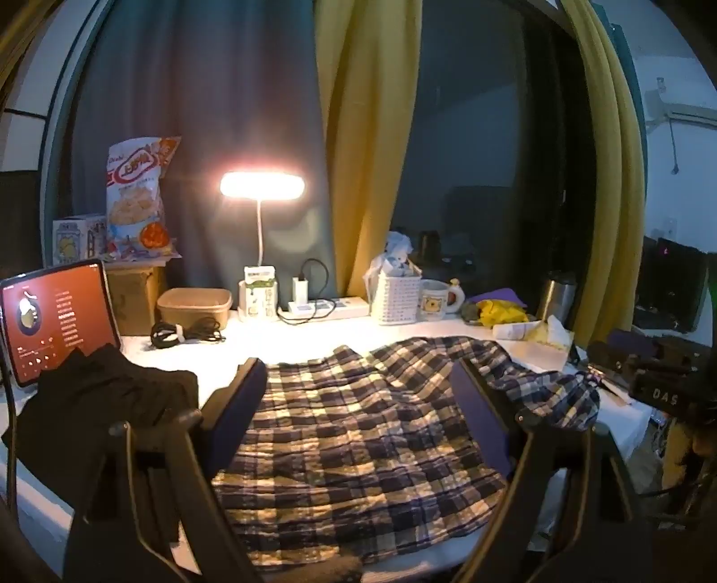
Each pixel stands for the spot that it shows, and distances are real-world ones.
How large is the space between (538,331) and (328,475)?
0.480 metres

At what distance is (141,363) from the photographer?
0.354m

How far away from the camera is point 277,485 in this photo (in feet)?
0.661

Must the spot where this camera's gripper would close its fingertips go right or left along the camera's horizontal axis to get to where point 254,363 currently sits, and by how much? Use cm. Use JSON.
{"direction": "left", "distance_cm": 3.8}

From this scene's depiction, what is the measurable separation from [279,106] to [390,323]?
0.527 m

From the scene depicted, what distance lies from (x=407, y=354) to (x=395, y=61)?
60.7 cm

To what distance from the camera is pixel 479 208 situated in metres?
1.003

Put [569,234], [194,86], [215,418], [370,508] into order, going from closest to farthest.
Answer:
[215,418] < [370,508] < [194,86] < [569,234]

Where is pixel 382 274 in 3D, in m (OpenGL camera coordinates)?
(0.059, 0.030, -0.594)

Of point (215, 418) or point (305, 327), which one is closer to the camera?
point (215, 418)

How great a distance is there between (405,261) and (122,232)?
2.157ft

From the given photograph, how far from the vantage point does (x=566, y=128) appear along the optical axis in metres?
0.732

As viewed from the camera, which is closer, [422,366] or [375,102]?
[422,366]

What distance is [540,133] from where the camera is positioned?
0.861 m

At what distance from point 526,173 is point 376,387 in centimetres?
117.1

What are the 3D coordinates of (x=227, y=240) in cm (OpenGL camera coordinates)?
(-28.5, 10.8, -56.3)

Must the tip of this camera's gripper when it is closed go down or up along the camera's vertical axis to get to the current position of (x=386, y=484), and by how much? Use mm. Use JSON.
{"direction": "down", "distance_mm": 148}

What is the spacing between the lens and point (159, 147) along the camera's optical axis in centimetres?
44.0

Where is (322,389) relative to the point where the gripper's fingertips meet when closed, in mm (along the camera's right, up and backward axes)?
(-47, -113, -252)

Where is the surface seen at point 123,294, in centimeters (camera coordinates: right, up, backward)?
(-44.8, -1.2, -39.3)

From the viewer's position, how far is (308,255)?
0.611 meters

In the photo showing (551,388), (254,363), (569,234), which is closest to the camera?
(254,363)

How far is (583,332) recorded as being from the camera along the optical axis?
73.0cm

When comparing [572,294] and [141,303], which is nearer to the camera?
[141,303]

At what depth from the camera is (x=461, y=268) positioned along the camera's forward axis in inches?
42.10

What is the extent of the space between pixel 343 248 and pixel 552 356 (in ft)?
1.688

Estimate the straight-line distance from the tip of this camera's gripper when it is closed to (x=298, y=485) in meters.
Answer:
0.177
